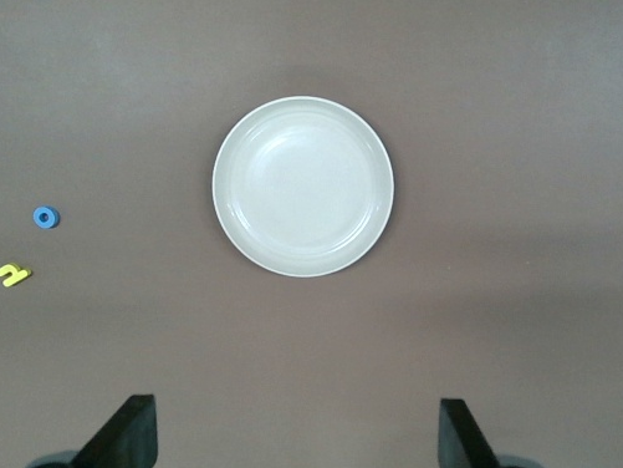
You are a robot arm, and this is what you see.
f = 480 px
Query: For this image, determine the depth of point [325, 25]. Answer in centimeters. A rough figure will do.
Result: The camera is 52 cm from point [325, 25].
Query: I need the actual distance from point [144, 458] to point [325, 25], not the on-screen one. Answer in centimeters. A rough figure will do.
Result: Roughly 48 cm.
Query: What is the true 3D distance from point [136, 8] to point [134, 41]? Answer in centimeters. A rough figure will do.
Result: It's about 3 cm.
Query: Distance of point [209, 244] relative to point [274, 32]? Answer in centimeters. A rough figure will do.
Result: 25 cm or so.
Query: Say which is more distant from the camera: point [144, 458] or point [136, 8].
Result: Point [136, 8].
